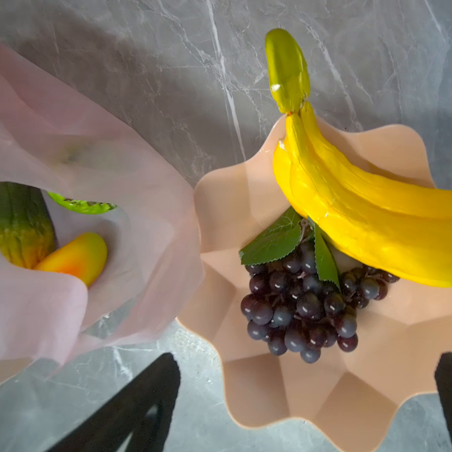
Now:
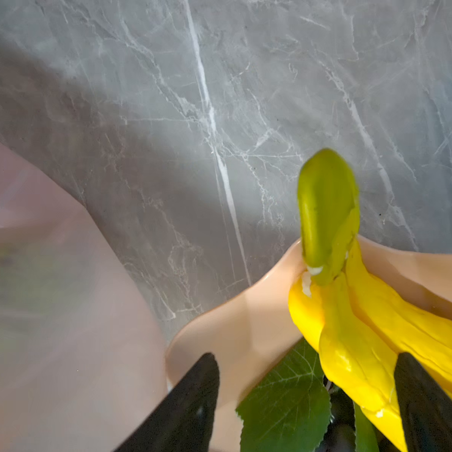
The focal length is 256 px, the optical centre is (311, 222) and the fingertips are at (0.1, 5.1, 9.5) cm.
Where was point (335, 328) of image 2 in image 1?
[295, 152]
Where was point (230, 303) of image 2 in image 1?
[234, 167]
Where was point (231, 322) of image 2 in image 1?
[234, 181]
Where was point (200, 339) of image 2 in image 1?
[215, 188]
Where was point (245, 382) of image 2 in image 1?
[246, 237]
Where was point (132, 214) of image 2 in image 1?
[166, 134]
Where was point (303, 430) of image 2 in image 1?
[282, 245]
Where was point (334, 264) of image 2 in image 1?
[290, 97]
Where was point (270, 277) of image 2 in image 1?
[261, 153]
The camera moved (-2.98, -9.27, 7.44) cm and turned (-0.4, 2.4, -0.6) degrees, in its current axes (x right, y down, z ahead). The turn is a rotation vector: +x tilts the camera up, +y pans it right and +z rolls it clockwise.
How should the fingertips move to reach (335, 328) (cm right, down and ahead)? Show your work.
Match in image 1: (295, 152)
Lens distortion: small, but non-square pixels can throw off triangulation
Estimated depth: about 11.4 cm
Right of the camera: about 1.1 cm
Down from the camera: about 4.4 cm
From the fingertips = (right, down, depth) - fingertips = (1.1, 4.4, 11.4) - (0.1, 5.1, 9.5) = (1.0, -0.7, 1.9) cm
Between the fingers? no
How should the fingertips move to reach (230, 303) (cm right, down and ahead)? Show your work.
Match in image 1: (234, 167)
Lens distortion: small, but non-square pixels can throw off triangulation
Estimated depth: about 15.0 cm
Right of the camera: about -4.7 cm
Down from the camera: about 4.4 cm
From the fingertips = (right, down, depth) - fingertips = (-4.7, 4.4, 15.0) - (0.1, 5.1, 9.5) = (-4.8, -0.7, 5.5) cm
Between the fingers? no
